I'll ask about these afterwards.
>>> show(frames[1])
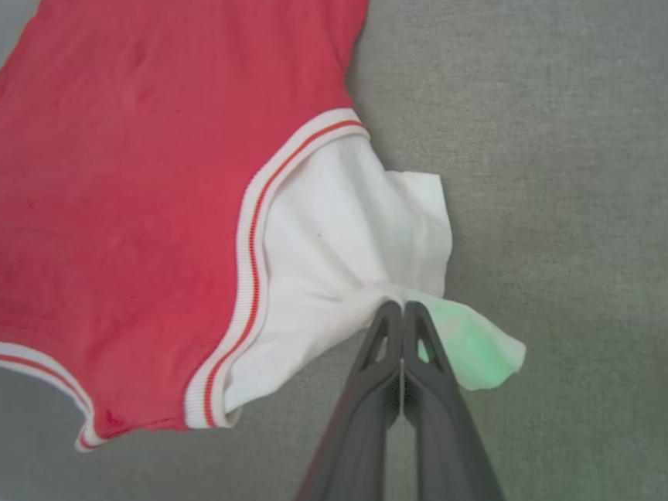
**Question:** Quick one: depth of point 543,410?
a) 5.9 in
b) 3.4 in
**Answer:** a

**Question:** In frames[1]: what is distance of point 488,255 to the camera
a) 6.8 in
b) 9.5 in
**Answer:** a

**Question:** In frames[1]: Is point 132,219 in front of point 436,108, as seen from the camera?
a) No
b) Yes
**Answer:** a

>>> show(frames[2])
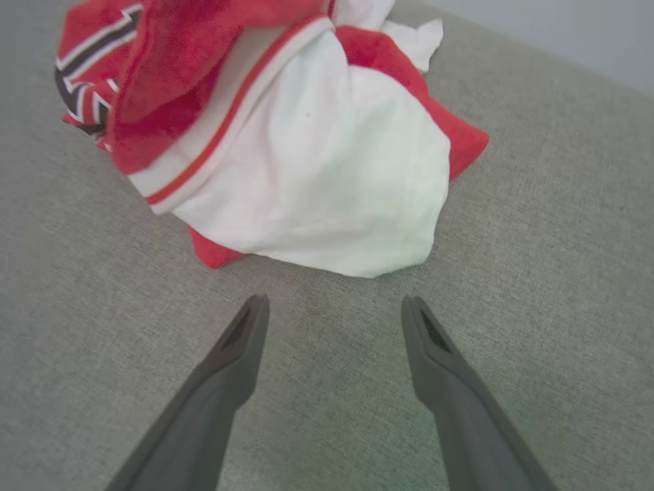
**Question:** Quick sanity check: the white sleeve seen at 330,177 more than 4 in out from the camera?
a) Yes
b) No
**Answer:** a

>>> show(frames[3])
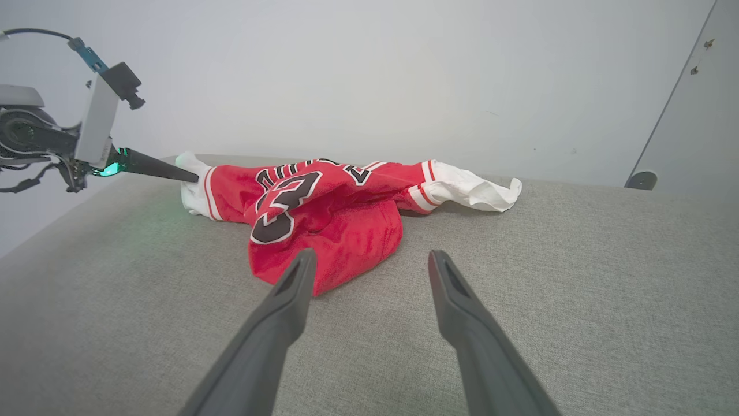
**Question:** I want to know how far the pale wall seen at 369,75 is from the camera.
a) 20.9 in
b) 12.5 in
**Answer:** a

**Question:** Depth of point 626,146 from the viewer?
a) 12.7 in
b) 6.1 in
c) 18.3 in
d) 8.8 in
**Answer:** c

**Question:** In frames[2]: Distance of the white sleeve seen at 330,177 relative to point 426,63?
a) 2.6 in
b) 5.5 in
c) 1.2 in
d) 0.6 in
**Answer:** b

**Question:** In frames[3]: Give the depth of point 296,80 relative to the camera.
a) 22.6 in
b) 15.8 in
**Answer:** a

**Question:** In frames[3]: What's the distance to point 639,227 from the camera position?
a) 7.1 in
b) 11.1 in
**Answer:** b

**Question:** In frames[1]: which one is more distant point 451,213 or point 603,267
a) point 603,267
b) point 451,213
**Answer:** b

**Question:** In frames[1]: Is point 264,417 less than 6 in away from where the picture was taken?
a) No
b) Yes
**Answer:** a

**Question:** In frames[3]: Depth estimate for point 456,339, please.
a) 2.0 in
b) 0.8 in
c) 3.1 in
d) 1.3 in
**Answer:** c

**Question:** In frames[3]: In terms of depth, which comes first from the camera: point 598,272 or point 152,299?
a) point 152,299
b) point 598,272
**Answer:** b

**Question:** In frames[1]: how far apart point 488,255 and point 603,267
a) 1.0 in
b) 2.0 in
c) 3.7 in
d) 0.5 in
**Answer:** b

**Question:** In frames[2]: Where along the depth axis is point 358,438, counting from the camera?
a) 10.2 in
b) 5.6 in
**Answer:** b

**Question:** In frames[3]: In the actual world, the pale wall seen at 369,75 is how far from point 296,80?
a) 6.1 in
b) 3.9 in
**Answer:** a

